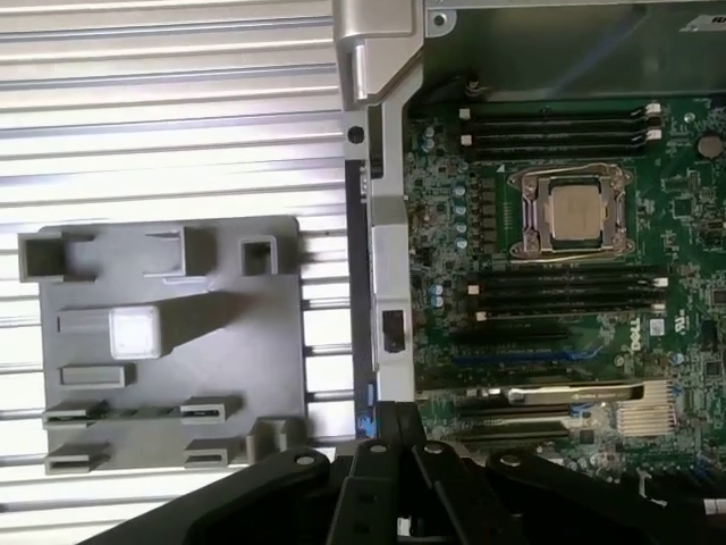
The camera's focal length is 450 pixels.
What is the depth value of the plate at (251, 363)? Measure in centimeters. Approx. 37.3 cm
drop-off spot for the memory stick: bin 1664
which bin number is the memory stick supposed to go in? the memory stick should go in bin 1664.
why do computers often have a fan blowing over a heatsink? the fan moves air across the heatsink to carry heat away and keep the parts cool.
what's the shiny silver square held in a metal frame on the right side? it's a computer processor sitting in its socket.
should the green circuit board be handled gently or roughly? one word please gently
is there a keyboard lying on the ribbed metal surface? no, there's no keyboard on it.
